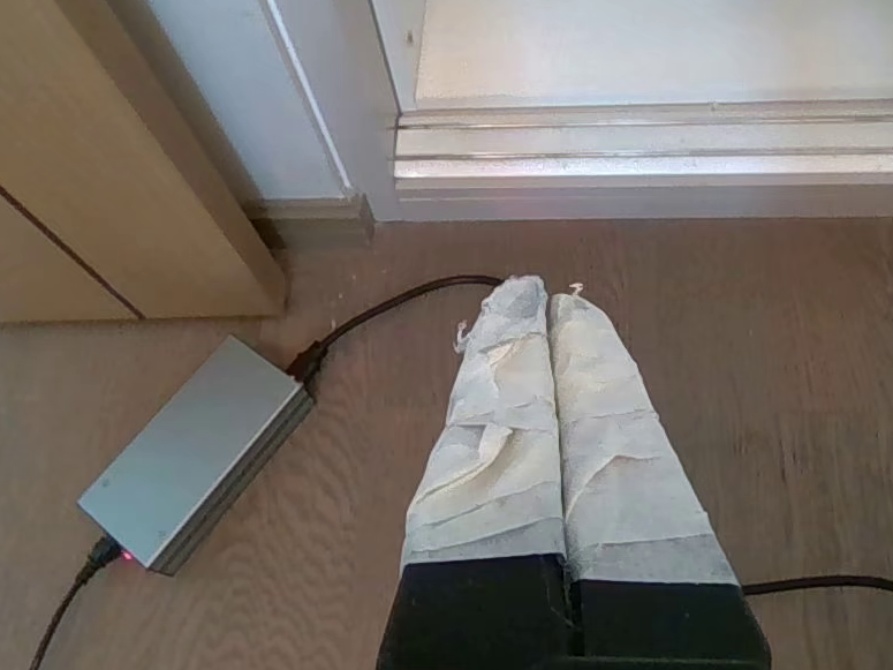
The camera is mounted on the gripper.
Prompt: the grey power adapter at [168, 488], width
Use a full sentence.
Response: A grasp on the grey power adapter at [168, 488] requires a jaw opening of about 4 in.

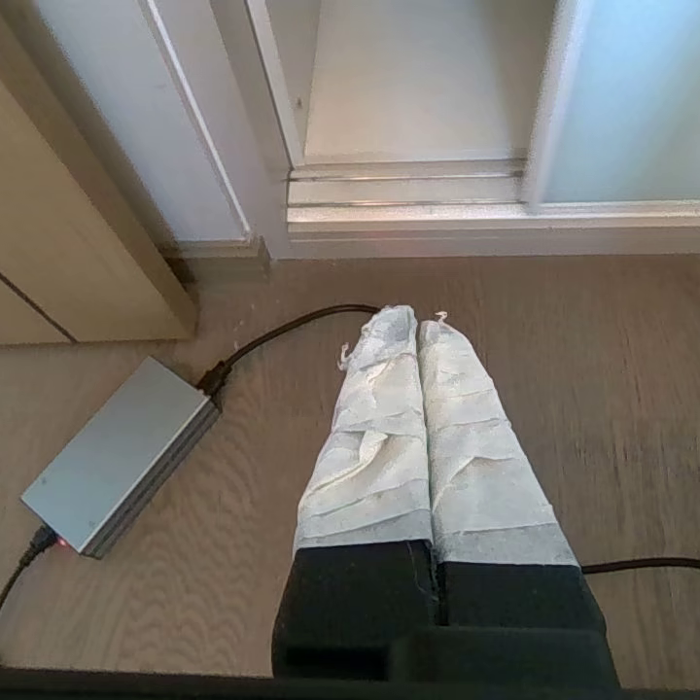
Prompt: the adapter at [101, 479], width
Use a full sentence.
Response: A grasp on the adapter at [101, 479] requires a jaw opening of about 4 in.

